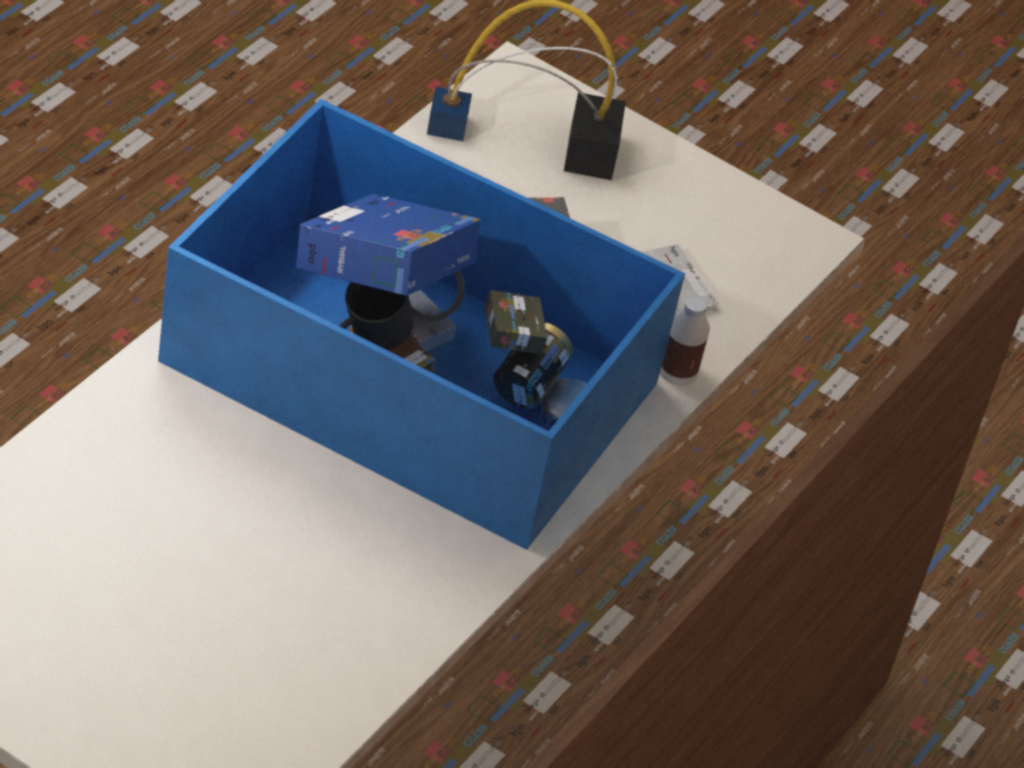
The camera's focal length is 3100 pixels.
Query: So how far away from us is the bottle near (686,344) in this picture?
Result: About 4.44m from the camera.
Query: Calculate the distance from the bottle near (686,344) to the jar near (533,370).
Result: That's roughly 0.24m.
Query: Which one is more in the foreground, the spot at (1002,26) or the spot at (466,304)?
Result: The spot at (466,304), by the look of it.
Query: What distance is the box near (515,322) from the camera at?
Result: The depth is 4.33m.
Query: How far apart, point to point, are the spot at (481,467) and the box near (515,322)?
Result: Best guess: 0.26m.
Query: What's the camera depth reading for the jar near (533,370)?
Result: Somewhere near 4.34m.
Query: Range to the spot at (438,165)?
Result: The depth is 4.44m.
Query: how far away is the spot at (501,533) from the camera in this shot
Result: Looks like 4.23m.
